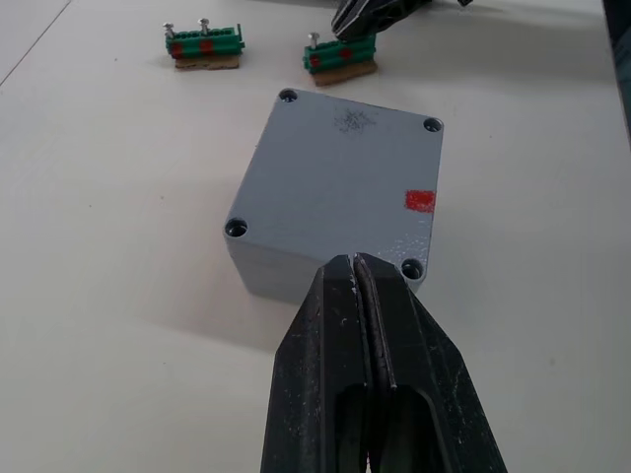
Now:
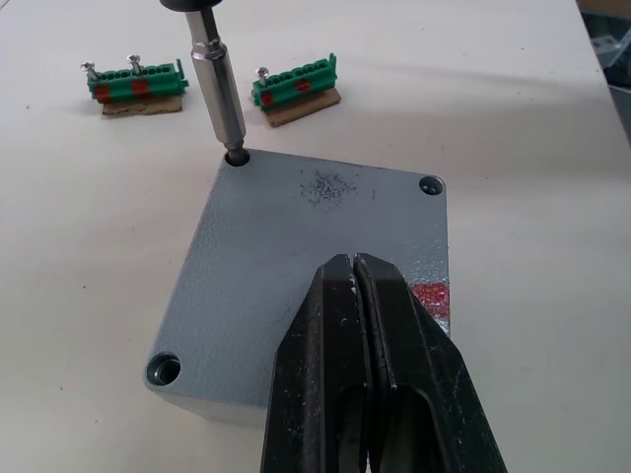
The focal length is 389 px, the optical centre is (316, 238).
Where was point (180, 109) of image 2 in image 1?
[237, 67]
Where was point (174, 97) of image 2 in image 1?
[232, 55]
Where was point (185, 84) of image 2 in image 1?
[242, 45]
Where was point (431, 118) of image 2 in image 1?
[456, 89]
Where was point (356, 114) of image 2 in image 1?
[389, 82]
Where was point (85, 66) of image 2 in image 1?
[165, 26]
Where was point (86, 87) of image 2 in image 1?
[163, 44]
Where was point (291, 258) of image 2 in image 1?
[328, 171]
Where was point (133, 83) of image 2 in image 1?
[201, 42]
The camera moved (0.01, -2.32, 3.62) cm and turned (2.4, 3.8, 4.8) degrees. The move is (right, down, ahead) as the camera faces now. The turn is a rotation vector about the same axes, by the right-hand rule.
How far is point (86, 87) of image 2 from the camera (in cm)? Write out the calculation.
Same point in image 1: (163, 44)
Lens distortion: small
Without the rotation = (163, 44) rotated by (-2.4, -3.8, -4.8) degrees = (120, 73)
Parallax in x = 120 - 86 = 34 px
Pixels from centre = 120 - 316 = -196 px
Depth = (focal length * move right - pixels from centre * move ahead) / parallax = (389 * 0.01 - (-196) * 3.62) / 34 = (3.89 - (-709.52)) / 34 = 713.41 / 34 = 21.0 cm
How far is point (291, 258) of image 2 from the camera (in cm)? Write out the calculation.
Same point in image 1: (328, 171)
Lens distortion: small
Without the rotation = (328, 171) rotated by (-2.4, -3.8, -4.8) degrees = (297, 188)
Parallax in y = 188 - 258 = -70 px
Pixels from centre = 188 - 238 = -50 px
Depth = (focal length * move down - pixels from centre * move ahead) / parallax = (389 * (-2.32) - (-50) * 3.62) / (-70) = (-902.48 - (-181)) / (-70) = -721.48 / (-70) = 10.3 cm
